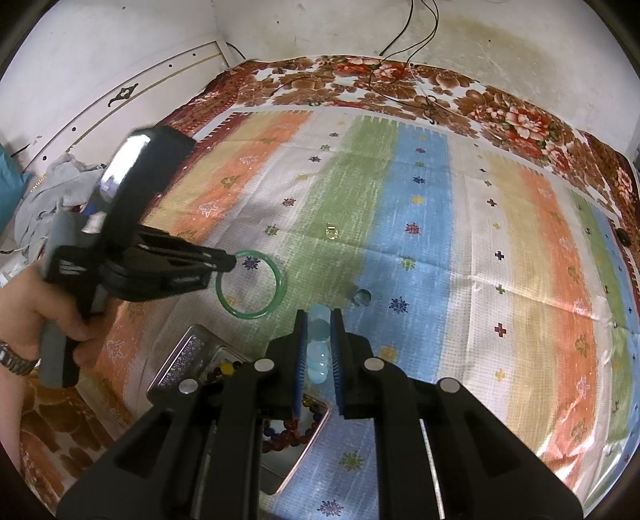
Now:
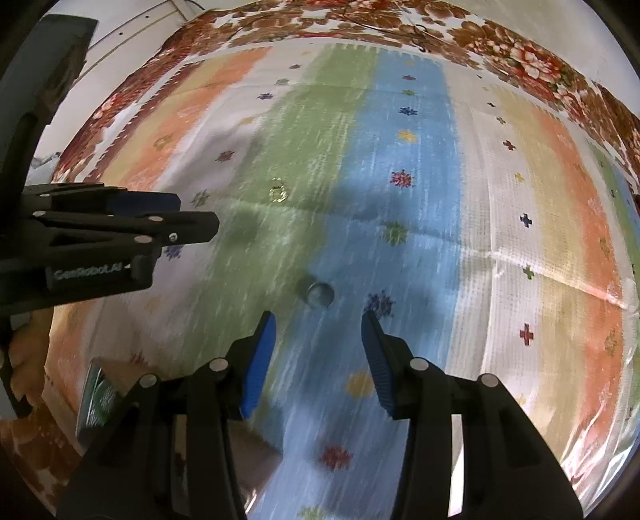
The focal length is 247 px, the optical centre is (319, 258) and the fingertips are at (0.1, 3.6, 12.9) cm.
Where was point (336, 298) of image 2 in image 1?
[371, 300]
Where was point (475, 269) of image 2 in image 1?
[460, 285]
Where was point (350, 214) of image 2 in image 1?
[380, 250]
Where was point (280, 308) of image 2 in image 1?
[335, 305]
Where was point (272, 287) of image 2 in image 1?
[329, 292]
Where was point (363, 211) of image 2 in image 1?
[388, 248]
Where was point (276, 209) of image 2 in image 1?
[331, 244]
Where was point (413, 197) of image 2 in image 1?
[420, 241]
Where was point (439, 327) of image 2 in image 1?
[437, 320]
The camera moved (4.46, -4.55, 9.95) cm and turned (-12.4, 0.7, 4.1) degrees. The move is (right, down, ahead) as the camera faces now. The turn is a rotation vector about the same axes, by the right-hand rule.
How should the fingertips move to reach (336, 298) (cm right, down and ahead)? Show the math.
In image 1: (371, 300)
Lens distortion: small
With the camera's turn undone = (371, 300) rotated by (12.4, -0.7, -4.1) degrees = (368, 242)
Shift in y = 242 - 298 = -56 px
Pixels from centre = 242 - 258 = -16 px
Depth = (focal length × move down - pixels from centre × move ahead) / shift = (247 × (-4.55) - (-16) × 9.95) / (-56) = (-1123.85 - (-159.2)) / (-56) = -964.65 / (-56) = 17.2 cm
Right of the camera = (x - centre x) × depth / focal length = (336 - 319) × 17.2 / 247 = 1.2 cm
Down from the camera = (y - centre y) × depth / focal length = (298 - 258) × 17.2 / 247 = 2.8 cm
From the fingertips = (right, down, depth) - fingertips = (1.2, 2.8, 17.2) - (0.1, 3.6, 12.9) = (1.1, -0.8, 4.3) cm
If I closed now, would that point be between the fingertips? no
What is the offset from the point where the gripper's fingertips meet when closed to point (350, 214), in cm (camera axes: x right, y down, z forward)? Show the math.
In image 1: (380, 250)
Lens distortion: small
With the camera's turn undone = (380, 250) rotated by (12.4, -0.7, -4.1) degrees = (376, 191)
Shift in x = 376 - 350 = 26 px
Pixels from centre = 376 - 319 = 57 px
Depth = (focal length × move right - pixels from centre × move ahead) / shift = (247 × 4.46 - 57 × 9.95) / 26 = (1101.62 - 567.15) / 26 = 534.47 / 26 = 20.6 cm
Right of the camera ≈ 2.6 cm
Down from the camera ≈ -3.8 cm
From the fingertips = (right, down, depth) - fingertips = (2.6, -3.8, 20.6) - (0.1, 3.6, 12.9) = (2.5, -7.4, 7.7) cm
If I closed now, would that point be between the fingertips? no
